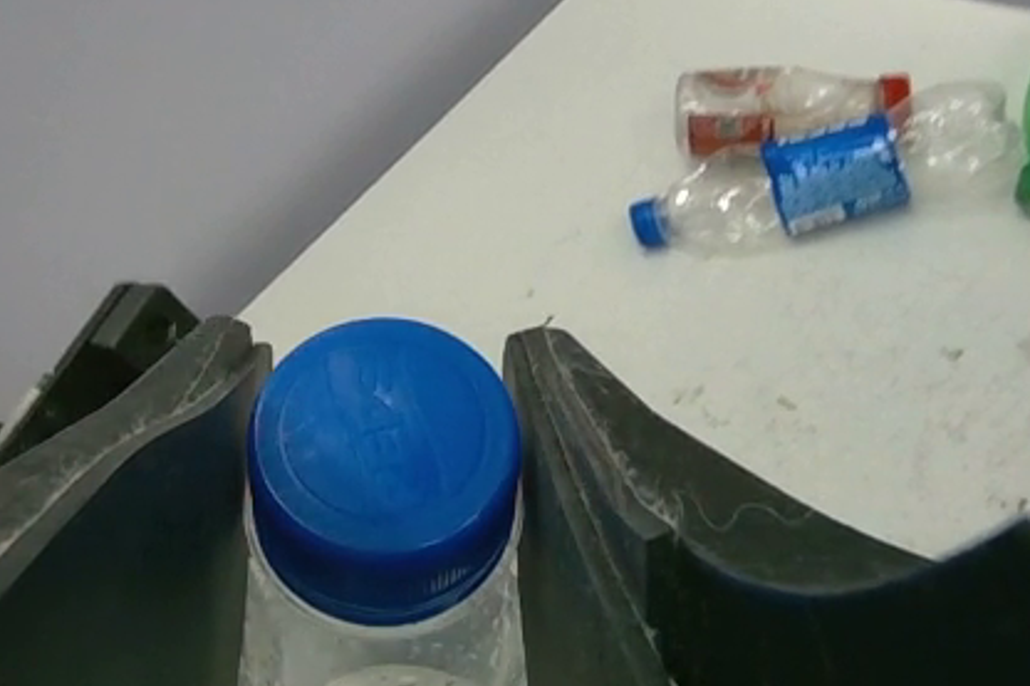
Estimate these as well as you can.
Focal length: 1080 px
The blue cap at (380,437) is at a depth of 11.1 centimeters.
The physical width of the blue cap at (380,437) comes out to 2.7 centimeters.
